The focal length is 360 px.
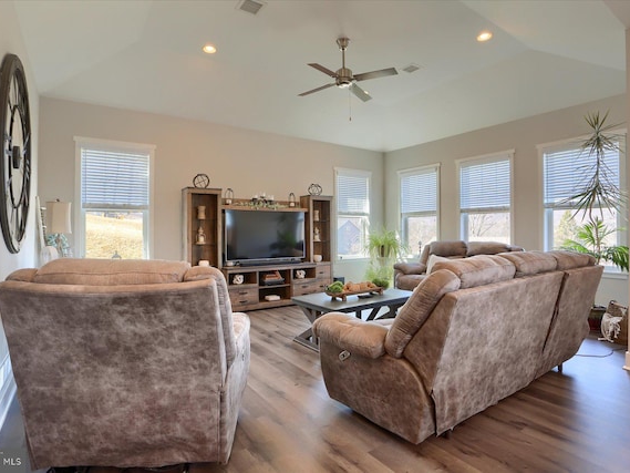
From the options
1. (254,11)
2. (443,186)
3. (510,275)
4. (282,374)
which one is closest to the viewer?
(510,275)

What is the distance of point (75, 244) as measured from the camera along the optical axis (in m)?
4.74

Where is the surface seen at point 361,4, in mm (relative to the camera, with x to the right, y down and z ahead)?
(472, -2371, 3731)

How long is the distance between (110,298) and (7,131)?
1892mm

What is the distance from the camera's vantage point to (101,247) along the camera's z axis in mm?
4924

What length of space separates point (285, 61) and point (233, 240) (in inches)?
106

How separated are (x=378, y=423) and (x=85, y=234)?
453cm

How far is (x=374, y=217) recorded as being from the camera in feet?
25.9

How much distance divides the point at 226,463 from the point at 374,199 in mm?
6564

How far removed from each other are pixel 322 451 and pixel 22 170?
3315 millimetres

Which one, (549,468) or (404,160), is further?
(404,160)

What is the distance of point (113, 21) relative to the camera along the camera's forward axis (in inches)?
140

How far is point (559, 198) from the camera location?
538cm

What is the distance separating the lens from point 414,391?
1.96m

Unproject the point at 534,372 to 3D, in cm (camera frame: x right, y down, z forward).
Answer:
(163, 101, 275)

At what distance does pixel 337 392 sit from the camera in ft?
8.06

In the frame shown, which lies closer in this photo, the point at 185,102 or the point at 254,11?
the point at 254,11

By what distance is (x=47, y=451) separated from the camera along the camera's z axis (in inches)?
65.1

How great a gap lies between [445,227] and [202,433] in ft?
19.9

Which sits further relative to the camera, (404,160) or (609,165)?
(404,160)

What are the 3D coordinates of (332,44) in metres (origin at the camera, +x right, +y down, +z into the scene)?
(0.21, -2.36, 4.47)

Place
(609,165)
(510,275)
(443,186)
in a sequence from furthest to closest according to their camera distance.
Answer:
1. (443,186)
2. (609,165)
3. (510,275)

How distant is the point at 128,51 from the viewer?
4.35 meters
